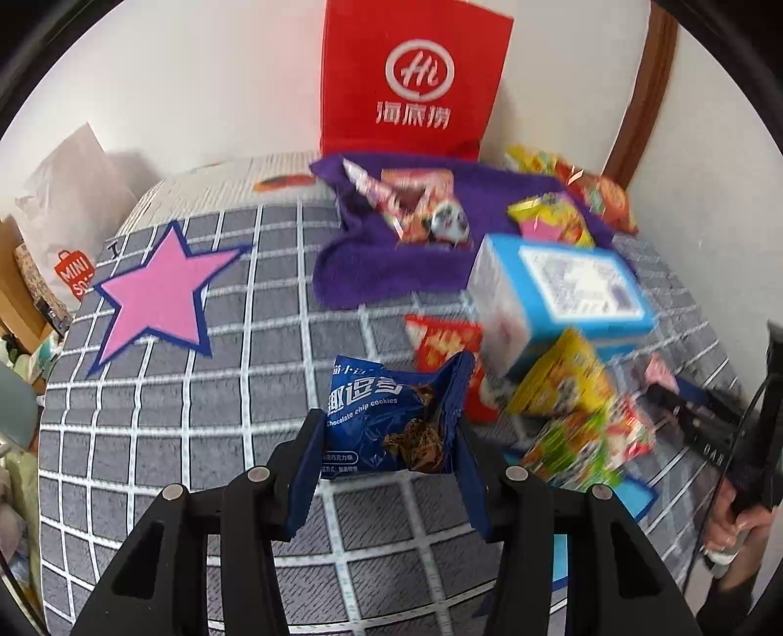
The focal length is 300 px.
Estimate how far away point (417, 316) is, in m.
0.20
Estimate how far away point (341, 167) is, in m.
0.28
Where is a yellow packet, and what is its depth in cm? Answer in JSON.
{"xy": [566, 380], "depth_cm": 15.3}
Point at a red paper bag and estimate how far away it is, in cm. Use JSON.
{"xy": [398, 84], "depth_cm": 26.0}
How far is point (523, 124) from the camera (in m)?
0.42
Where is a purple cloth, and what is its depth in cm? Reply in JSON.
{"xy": [362, 265], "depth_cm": 20.5}
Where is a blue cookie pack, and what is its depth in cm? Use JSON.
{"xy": [390, 420], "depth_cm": 10.5}
